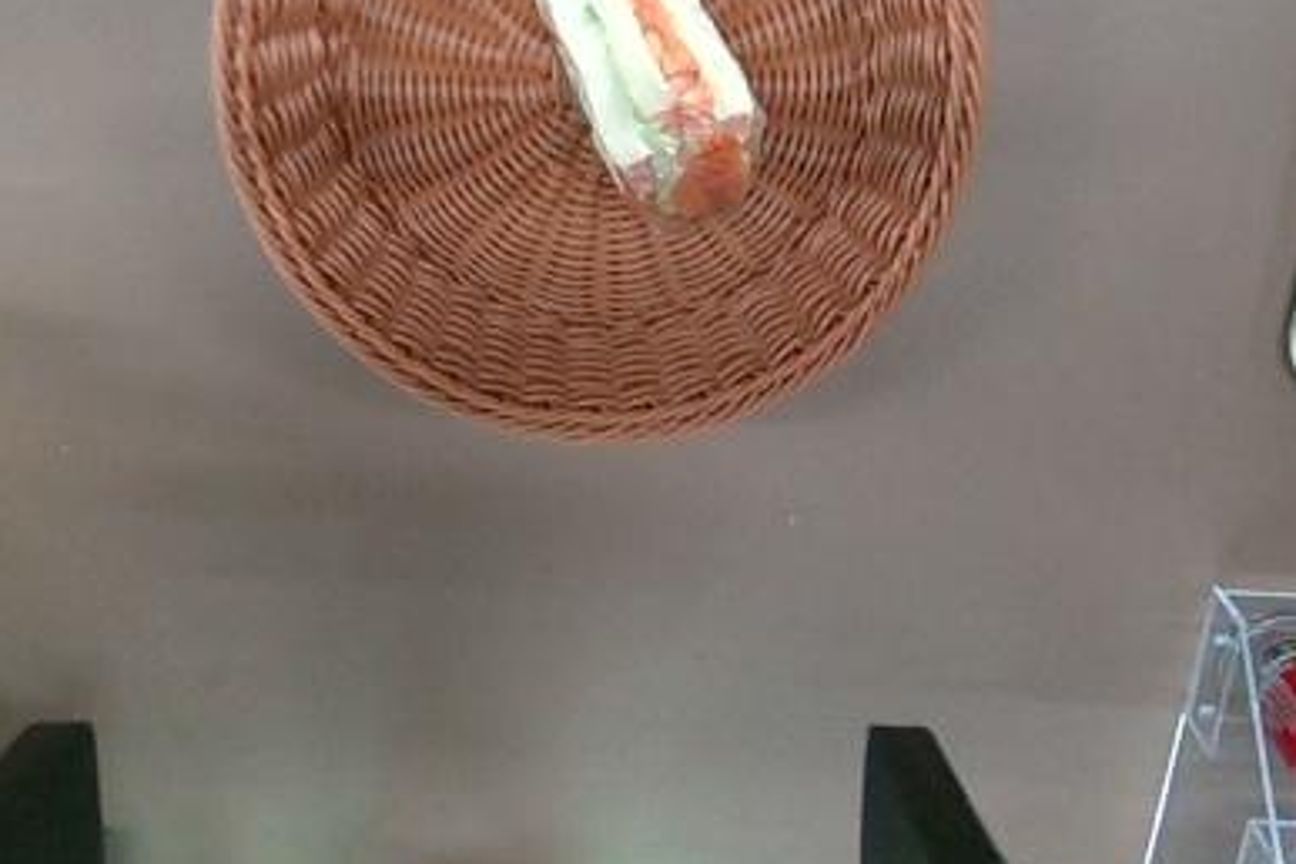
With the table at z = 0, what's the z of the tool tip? 415 millimetres.
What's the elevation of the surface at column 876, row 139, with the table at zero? 25 millimetres.
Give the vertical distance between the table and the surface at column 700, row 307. 18 millimetres.
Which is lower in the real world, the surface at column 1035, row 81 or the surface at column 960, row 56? The surface at column 1035, row 81.
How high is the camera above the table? 548 millimetres.
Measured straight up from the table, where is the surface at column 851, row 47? 15 millimetres.
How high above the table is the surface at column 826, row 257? 29 millimetres.
